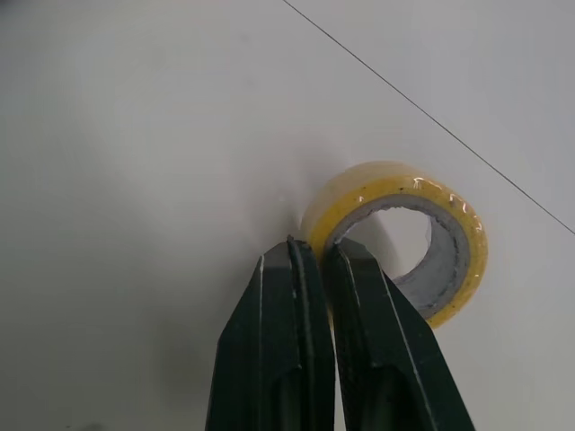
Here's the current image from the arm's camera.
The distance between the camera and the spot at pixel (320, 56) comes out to 13.7 cm.
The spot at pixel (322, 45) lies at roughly 13.9 cm from the camera.
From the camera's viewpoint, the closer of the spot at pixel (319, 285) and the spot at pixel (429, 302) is the spot at pixel (319, 285).
